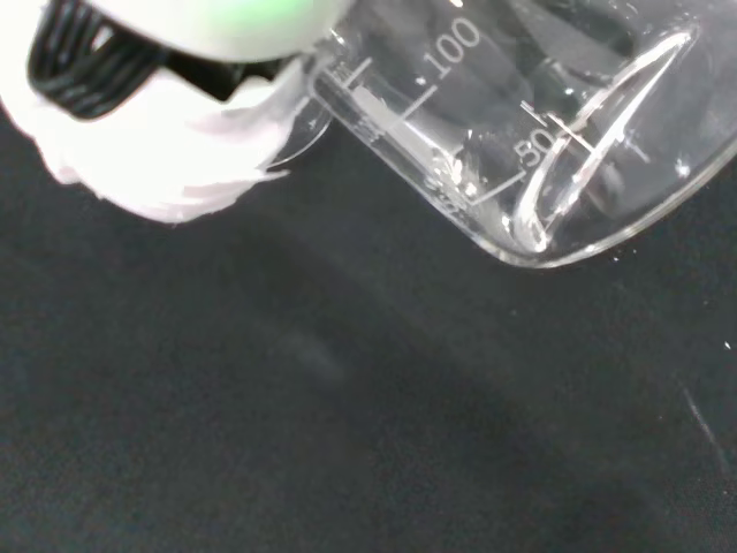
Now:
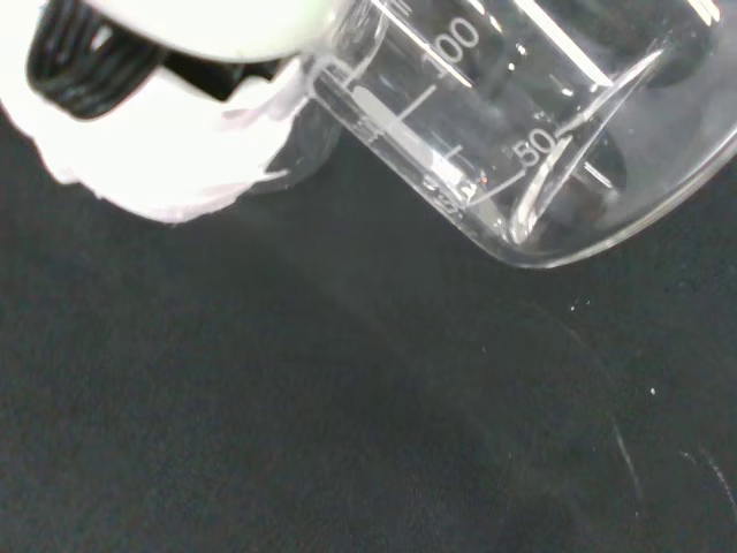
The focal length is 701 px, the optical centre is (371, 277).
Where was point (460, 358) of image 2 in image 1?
[487, 323]
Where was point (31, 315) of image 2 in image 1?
[34, 309]
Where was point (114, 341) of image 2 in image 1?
[115, 329]
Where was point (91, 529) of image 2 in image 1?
[90, 528]
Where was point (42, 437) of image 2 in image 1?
[42, 432]
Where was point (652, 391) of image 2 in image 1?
[726, 345]
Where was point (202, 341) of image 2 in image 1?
[203, 323]
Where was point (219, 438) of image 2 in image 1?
[223, 425]
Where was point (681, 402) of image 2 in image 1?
out of view
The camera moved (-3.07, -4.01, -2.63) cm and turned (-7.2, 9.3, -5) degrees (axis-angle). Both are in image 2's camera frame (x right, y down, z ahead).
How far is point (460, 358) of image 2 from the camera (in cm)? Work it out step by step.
Match in image 1: (487, 323)
Lens distortion: small
With the camera's turn undone = (487, 323) rotated by (7.2, -9.3, 5) degrees = (372, 240)
Parallax in y = 240 - 358 = -118 px
Pixels from centre = 240 - 277 = -37 px
Depth = (focal length * move down - pixels from centre * move ahead) / parallax = (701 * (-4.01) - (-37) * (-2.63)) / (-118) = (-2811.01 - 97.31) / (-118) = -2908.32 / (-118) = 24.6 cm
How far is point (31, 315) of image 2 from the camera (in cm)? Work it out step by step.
Match in image 1: (34, 309)
Lens distortion: small
With the camera's turn undone = (34, 309) rotated by (7.2, -9.3, 5) degrees = (-119, 181)
Parallax in x = -119 - 31 = -150 px
Pixels from centre = -119 - 371 = -490 px
Depth = (focal length * move right - pixels from centre * move ahead) / parallax = (701 * (-3.07) - (-490) * (-2.63)) / (-150) = (-2152.07 - 1288.7) / (-150) = -3440.77 / (-150) = 22.9 cm
